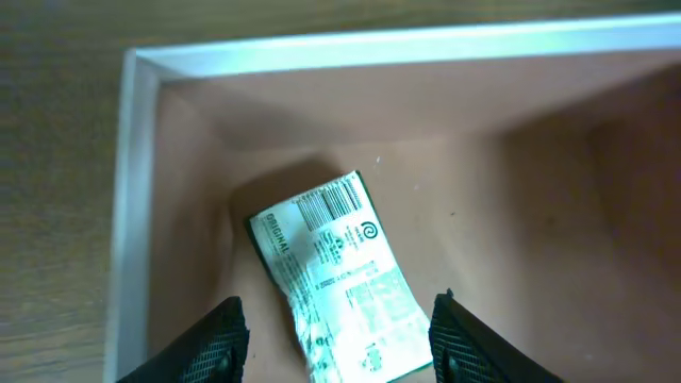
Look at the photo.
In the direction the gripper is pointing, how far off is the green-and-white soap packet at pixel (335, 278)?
Looks like 4 centimeters.

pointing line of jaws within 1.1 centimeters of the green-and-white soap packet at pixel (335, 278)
Nope

